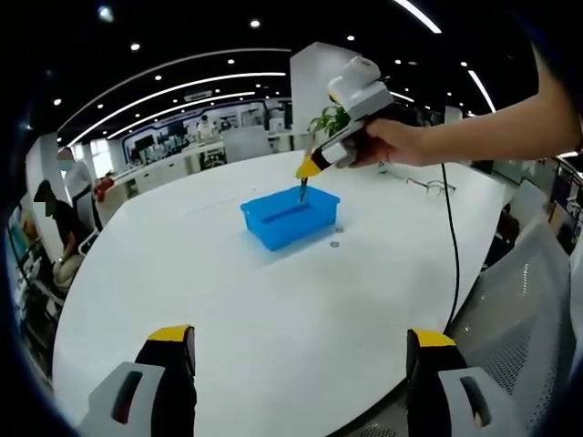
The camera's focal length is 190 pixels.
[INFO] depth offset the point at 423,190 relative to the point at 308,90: -213 cm.
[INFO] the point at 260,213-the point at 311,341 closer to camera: The point at 311,341.
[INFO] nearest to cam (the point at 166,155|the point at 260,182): The point at 260,182.
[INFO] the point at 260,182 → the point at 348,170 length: 35 cm.
